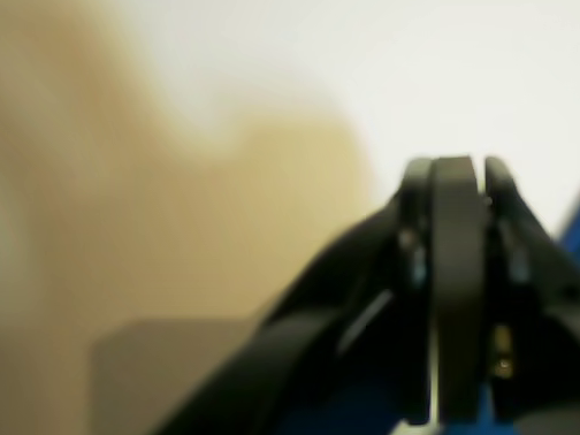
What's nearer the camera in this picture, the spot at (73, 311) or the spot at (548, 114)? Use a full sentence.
Between the spot at (73, 311) and the spot at (548, 114), the lens is nearest to the spot at (548, 114).
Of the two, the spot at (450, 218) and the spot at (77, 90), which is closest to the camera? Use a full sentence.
The nearer to the camera, of the spot at (450, 218) and the spot at (77, 90), is the spot at (450, 218).
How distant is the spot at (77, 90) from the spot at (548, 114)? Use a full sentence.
Measured in 3D, the distance from the spot at (548, 114) to the spot at (77, 90) is 14.0 cm.
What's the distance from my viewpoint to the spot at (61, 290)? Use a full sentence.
Measured from the camera, the spot at (61, 290) is 19.9 cm away.
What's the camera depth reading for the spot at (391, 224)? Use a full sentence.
The distance from the camera to the spot at (391, 224) is 10.1 cm.
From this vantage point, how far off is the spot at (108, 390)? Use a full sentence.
The spot at (108, 390) has a depth from the camera of 18.8 cm.
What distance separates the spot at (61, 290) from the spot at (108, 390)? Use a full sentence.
The spot at (61, 290) and the spot at (108, 390) are 3.3 cm apart.
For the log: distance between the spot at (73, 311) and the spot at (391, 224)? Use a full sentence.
The Euclidean distance from the spot at (73, 311) to the spot at (391, 224) measures 12.4 cm.
